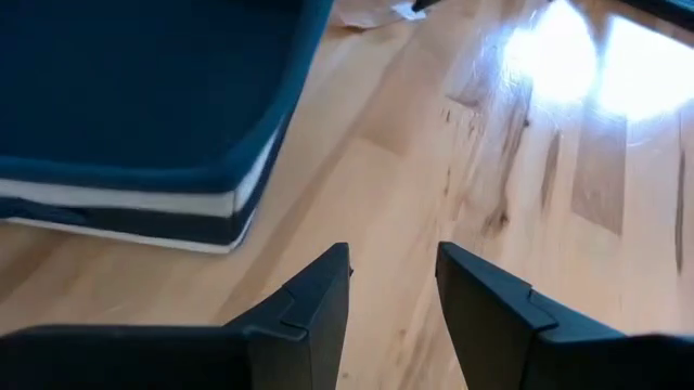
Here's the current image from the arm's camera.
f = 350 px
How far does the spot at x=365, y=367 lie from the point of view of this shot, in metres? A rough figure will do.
0.19 metres.
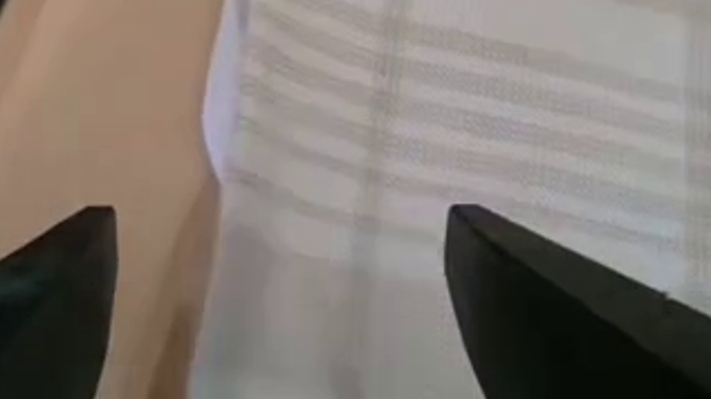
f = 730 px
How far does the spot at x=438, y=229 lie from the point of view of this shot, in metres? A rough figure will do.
0.14 metres.
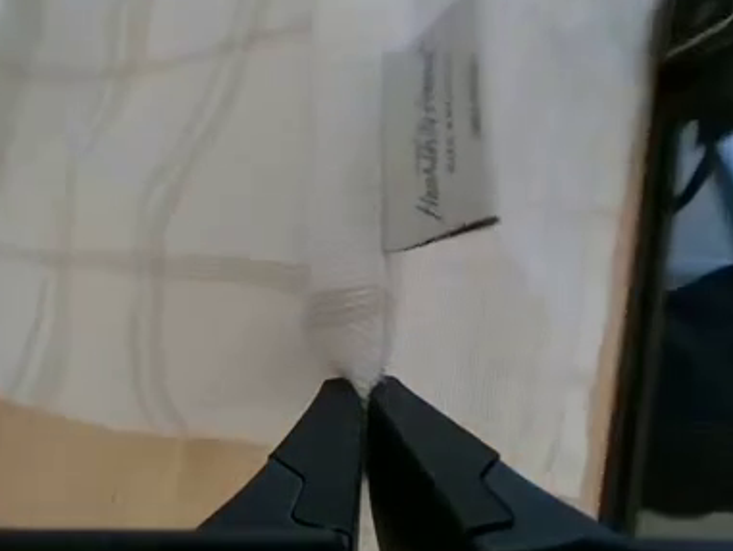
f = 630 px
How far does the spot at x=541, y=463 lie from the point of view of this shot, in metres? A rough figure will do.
0.29 metres.
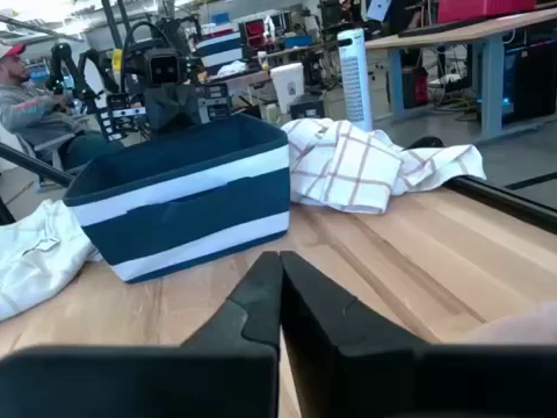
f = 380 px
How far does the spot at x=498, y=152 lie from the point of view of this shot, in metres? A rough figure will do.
2.50 metres.
